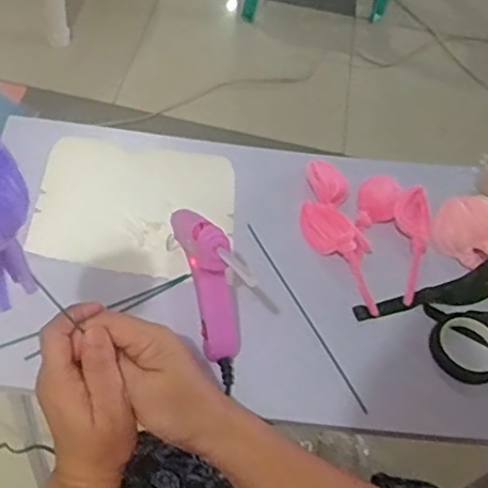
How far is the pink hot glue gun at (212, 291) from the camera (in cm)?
48.3
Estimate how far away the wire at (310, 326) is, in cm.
53.7
